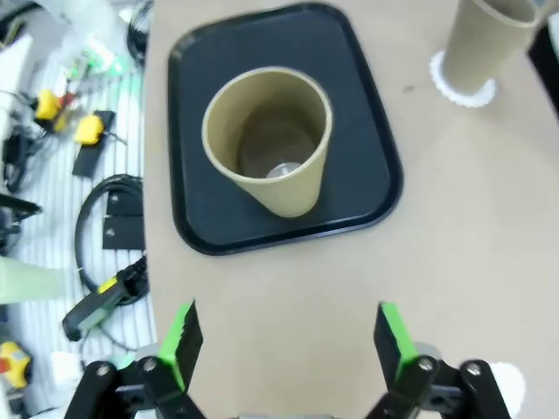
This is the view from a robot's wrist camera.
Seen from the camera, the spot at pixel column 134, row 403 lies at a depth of 8.6 centimeters.
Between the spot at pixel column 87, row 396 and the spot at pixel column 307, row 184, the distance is 19.4 centimeters.
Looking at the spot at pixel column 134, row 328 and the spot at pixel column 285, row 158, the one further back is the spot at pixel column 134, row 328.
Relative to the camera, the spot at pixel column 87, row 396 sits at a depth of 7.1 centimeters.
